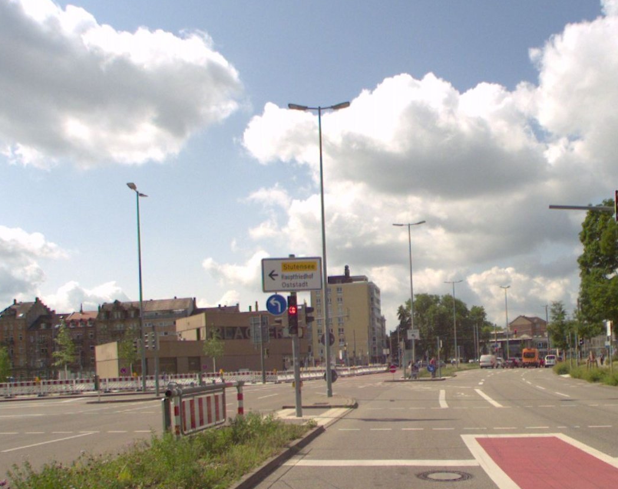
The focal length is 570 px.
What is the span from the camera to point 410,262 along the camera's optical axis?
44764mm

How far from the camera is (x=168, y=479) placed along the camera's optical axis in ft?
20.2

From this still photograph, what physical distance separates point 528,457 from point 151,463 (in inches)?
214

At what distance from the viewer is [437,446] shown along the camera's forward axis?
9.47 meters

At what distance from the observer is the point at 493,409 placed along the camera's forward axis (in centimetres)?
1662

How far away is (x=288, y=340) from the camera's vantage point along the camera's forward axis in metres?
68.2

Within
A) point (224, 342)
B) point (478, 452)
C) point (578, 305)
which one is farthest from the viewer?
point (224, 342)

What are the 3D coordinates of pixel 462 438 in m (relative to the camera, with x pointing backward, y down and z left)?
(-10.33, 3.65, -2.95)

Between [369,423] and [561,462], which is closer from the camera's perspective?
[561,462]

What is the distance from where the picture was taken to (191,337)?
66.6 m

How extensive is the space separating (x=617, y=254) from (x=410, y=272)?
20417 millimetres

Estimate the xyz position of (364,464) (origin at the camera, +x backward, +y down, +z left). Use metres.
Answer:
(-8.03, 3.19, -0.81)

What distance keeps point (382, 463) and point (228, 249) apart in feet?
31.5

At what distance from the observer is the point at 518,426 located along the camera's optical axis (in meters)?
12.1

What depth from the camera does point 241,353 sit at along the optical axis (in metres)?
64.7

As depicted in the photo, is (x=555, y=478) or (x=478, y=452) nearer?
(x=555, y=478)

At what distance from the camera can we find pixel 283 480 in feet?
23.0

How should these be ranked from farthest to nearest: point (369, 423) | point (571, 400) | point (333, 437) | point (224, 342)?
point (224, 342)
point (571, 400)
point (369, 423)
point (333, 437)

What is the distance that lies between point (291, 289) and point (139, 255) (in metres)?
22.7

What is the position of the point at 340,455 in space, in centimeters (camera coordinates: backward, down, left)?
(-895, 338, -50)

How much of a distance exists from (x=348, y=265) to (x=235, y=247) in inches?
126

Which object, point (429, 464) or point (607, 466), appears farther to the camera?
point (429, 464)

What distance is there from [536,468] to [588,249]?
5016cm
